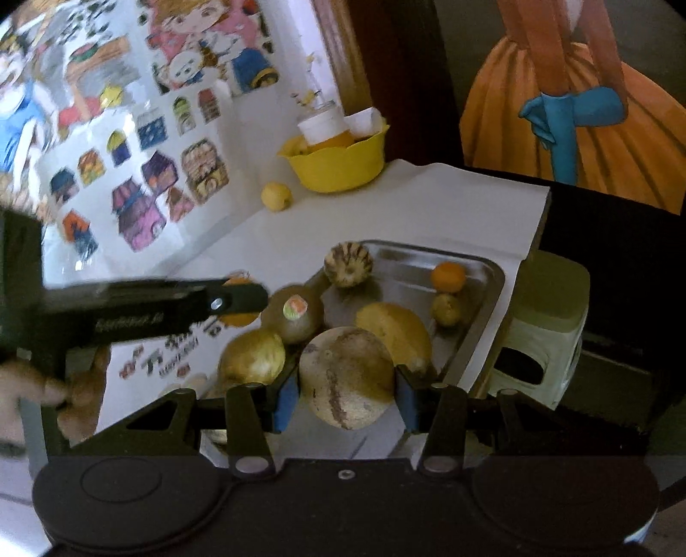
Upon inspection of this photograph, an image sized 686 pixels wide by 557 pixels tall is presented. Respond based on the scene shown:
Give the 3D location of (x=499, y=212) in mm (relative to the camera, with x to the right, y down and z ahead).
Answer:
(220, -120, 416)

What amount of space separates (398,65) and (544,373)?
804mm

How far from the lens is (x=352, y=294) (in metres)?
0.360

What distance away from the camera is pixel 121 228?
0.413 m

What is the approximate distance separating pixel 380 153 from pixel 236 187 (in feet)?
0.901

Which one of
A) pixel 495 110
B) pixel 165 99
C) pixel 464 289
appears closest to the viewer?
pixel 464 289

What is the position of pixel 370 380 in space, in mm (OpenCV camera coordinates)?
(10, 35, 132)

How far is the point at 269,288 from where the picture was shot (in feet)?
1.341

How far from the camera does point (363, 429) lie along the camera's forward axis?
0.232 meters

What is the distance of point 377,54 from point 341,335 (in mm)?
672

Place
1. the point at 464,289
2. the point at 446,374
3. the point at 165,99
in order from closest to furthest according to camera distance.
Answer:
the point at 446,374 → the point at 464,289 → the point at 165,99

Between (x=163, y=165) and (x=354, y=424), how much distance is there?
50.6 cm

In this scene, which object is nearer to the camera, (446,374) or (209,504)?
(209,504)

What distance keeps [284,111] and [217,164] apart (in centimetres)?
19.5

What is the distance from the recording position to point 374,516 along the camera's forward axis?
0.141 ft

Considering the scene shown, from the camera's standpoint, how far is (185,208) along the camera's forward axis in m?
0.486

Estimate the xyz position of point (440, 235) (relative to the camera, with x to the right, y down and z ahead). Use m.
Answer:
(0.125, -0.081, 0.408)

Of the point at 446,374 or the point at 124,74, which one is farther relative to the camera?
the point at 124,74

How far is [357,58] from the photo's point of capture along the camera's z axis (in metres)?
0.516

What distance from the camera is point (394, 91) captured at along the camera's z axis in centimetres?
61.6

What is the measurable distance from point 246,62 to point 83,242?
44.1 centimetres

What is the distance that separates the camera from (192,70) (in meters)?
0.410

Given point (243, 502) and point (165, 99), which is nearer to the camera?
point (243, 502)
